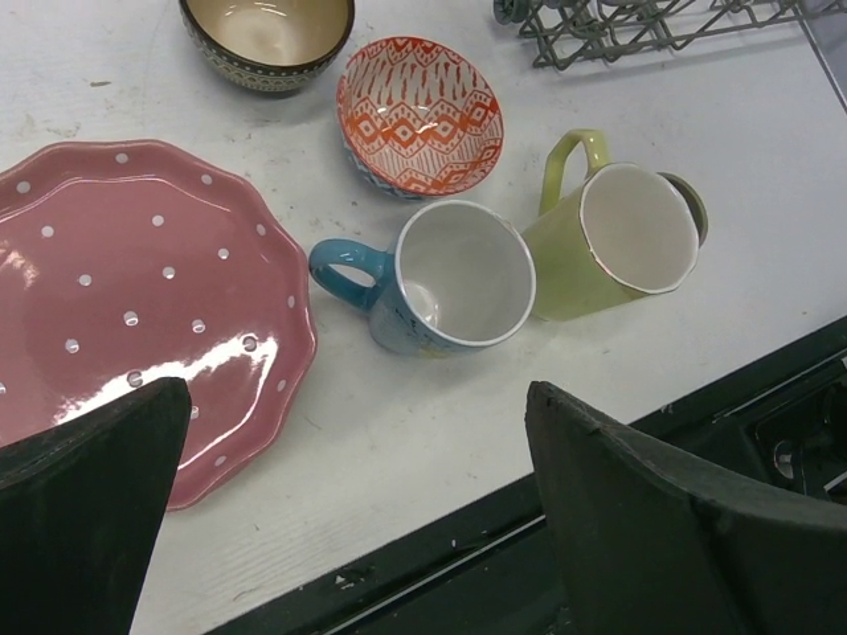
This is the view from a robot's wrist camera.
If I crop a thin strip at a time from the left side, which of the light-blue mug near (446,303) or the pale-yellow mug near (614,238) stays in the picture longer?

the pale-yellow mug

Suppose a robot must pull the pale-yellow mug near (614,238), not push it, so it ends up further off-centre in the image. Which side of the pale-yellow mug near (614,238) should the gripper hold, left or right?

right

